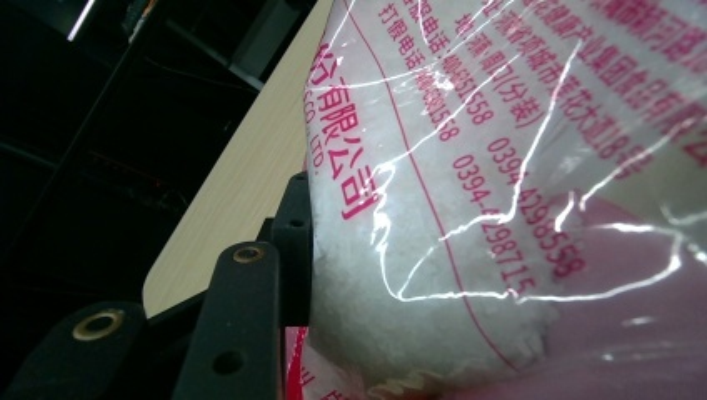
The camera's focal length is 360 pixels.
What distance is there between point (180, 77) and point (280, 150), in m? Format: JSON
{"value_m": 1.23}
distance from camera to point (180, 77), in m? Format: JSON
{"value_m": 1.38}
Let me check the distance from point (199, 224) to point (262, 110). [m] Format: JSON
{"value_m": 0.16}
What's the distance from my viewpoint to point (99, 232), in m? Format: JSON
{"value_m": 1.28}
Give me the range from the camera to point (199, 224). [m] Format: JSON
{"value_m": 0.45}
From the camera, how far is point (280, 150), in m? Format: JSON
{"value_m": 0.38}
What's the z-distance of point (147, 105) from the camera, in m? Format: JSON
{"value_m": 1.35}
